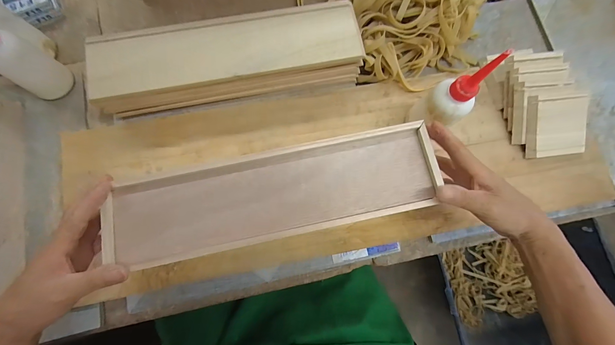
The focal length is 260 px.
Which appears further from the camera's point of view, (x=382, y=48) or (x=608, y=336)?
(x=382, y=48)

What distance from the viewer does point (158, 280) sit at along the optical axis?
1.195 ft

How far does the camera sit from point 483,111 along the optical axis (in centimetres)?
43.2

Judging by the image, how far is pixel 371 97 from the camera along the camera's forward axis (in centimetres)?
43.0

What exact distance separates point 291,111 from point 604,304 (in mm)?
419

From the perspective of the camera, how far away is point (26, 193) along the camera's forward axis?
38.5 cm

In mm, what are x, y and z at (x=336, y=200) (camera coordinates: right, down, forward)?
(33, 33, 303)

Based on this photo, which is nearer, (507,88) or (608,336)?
(608,336)

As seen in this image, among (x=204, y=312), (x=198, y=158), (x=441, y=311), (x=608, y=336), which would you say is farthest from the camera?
(x=441, y=311)

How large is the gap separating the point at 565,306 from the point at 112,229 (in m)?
0.490

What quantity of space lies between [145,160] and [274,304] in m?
0.315

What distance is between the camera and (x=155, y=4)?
447 millimetres

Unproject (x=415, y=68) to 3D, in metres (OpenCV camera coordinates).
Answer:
(0.184, -0.177, 0.442)

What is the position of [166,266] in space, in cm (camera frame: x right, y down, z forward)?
(-20.0, 13.3, 36.6)

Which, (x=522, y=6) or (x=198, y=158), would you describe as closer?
(x=198, y=158)

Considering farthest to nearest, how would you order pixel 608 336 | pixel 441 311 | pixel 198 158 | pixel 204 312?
pixel 441 311
pixel 204 312
pixel 198 158
pixel 608 336

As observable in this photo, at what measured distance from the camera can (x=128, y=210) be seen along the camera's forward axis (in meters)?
0.296

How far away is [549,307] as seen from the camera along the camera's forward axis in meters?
0.278

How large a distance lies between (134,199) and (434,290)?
3.648ft

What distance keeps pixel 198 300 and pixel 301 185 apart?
0.235 metres

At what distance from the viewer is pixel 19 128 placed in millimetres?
396

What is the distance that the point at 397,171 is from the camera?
1.030ft

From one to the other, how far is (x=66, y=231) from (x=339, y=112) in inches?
14.50
